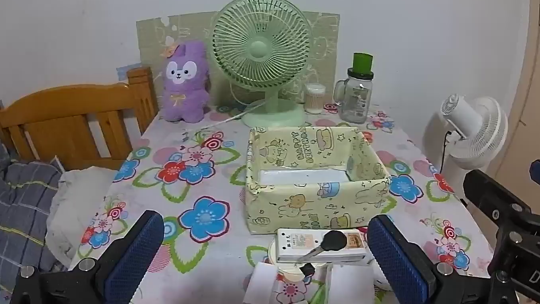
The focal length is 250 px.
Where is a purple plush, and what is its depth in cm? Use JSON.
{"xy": [184, 100], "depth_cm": 61.7}
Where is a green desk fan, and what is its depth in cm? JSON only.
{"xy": [260, 37], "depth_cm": 44.5}
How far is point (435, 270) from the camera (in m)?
0.060
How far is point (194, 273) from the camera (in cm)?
28.9
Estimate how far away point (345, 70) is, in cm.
71.5
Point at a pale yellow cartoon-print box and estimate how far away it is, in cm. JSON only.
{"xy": [313, 205], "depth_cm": 30.4}
